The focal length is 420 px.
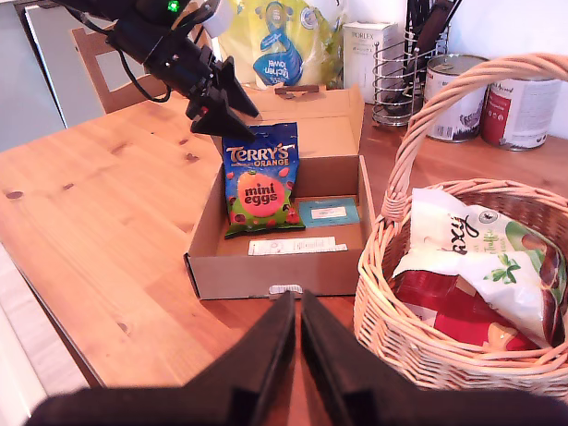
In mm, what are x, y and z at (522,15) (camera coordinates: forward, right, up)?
(648, 370, 307)

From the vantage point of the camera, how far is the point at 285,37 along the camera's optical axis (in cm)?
82.1

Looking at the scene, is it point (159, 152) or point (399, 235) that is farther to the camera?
point (159, 152)

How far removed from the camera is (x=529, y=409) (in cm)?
5.2

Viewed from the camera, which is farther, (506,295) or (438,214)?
(438,214)

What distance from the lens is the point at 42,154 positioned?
31.56 inches

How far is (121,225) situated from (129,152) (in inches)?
9.17

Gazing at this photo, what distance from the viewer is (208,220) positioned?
483mm

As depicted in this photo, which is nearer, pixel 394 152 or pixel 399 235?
pixel 399 235

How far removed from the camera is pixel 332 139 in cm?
63.9

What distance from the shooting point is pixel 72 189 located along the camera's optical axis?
68.3cm

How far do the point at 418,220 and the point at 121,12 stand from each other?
36.6cm

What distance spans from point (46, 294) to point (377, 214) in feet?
1.36

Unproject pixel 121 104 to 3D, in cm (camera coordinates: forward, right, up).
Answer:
(98.5, -37.8, 25.1)

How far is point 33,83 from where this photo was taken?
70.59 inches

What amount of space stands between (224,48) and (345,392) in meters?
0.97

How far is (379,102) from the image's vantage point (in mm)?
776
